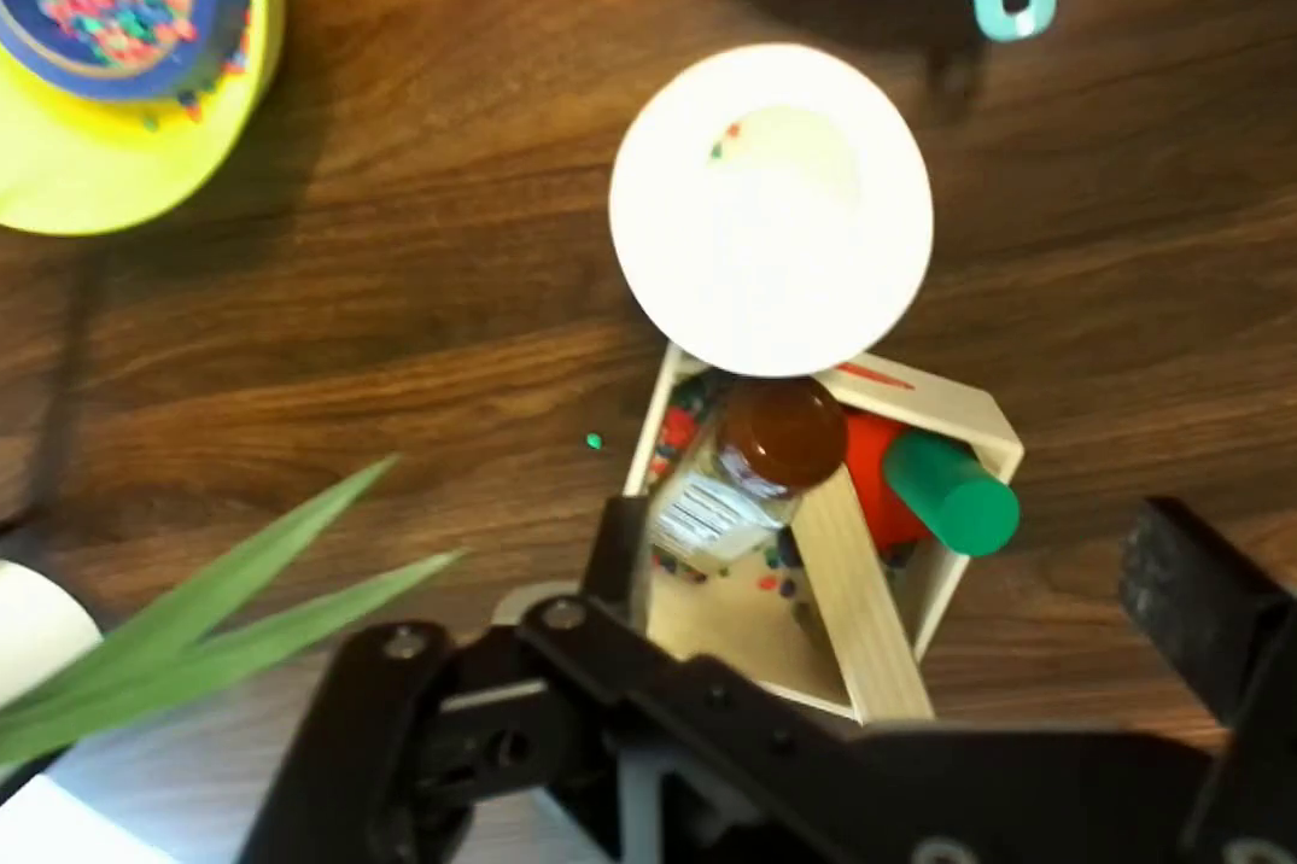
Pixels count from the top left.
Query: Given a maximum jaw aperture of 6.7 cm, is the paper cup near (x=769, y=177) too wide to be grasped between the jaws? (yes/no)
Result: Yes
Query: The light wooden box near (x=716, y=618) is fixed. To meet it, should the paper cup near (x=769, y=177) go farther from the camera or closer to the camera? Reply with one of those two words.
Result: Farther
